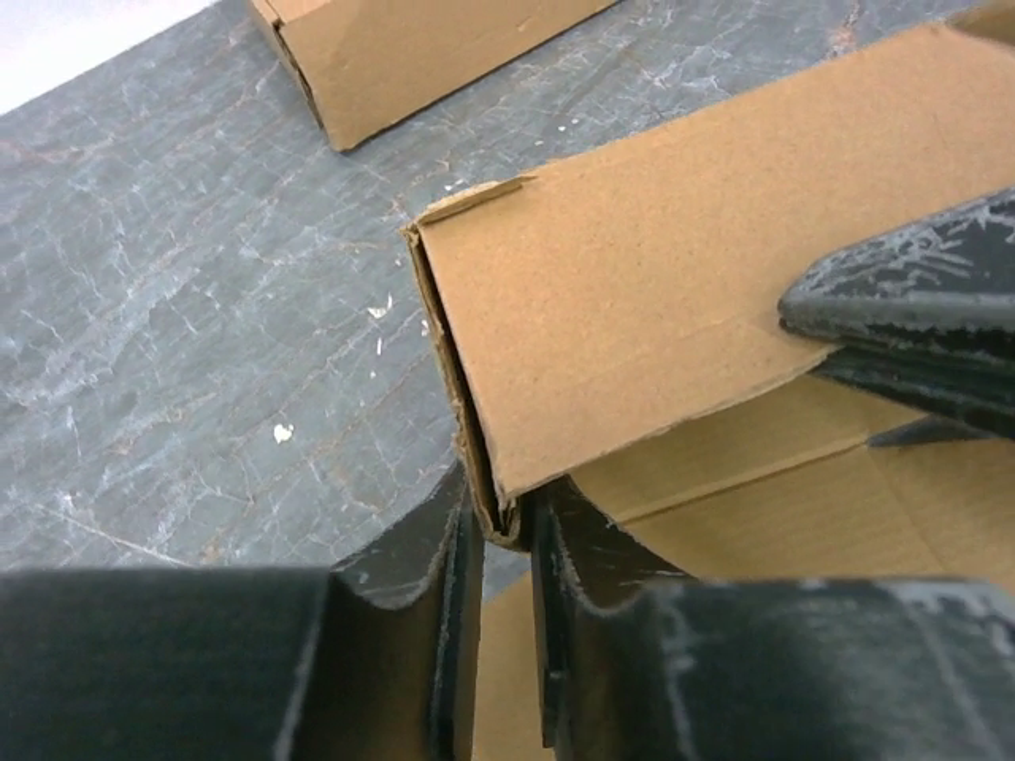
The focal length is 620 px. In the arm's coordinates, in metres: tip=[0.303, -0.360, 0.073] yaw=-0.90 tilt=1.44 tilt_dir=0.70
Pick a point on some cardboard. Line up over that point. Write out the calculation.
Cardboard: pixel (605, 286)
Going straight down, the gripper lands at: (507, 463)
Gap right in the image ≈ 0.028 m
Gap up in the image ≈ 0.003 m
Image right, in the arm's axes = (cos(yaw), sin(yaw)) = (cos(-0.90), sin(-0.90)) = (0.622, -0.783)
Image up, in the arm's axes = (-sin(yaw), cos(yaw)) = (0.783, 0.622)
Move = gap right · image right + gap up · image up = 0.028 · (0.622, -0.783) + 0.003 · (0.783, 0.622) = (0.020, -0.020) m
Target = tip + move = (0.303, -0.360) + (0.020, -0.020) = (0.323, -0.380) m
Length of the move = √(0.020² + (-0.020)²) = 0.028 m
Already lined up (within 0.02 m)? 0.028 ≥ 0.02, so no
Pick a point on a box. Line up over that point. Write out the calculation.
Box: pixel (371, 62)
Going straight down, the gripper lands at: (507, 463)
Gap right in the image ≈ -0.070 m
Gap up in the image ≈ 0.222 m
Image right, in the arm's axes = (cos(yaw), sin(yaw)) = (cos(-0.90), sin(-0.90)) = (0.622, -0.783)
Image up, in the arm's axes = (-sin(yaw), cos(yaw)) = (0.783, 0.622)
Move = gap right · image right + gap up · image up = -0.070 · (0.622, -0.783) + 0.222 · (0.783, 0.622) = (0.130, 0.193) m
Target = tip + move = (0.303, -0.360) + (0.130, 0.193) = (0.433, -0.167) m
Length of the move = √(0.130² + 0.193²) = 0.233 m
Already lined up (within 0.02 m)? 0.233 ≥ 0.02, so no
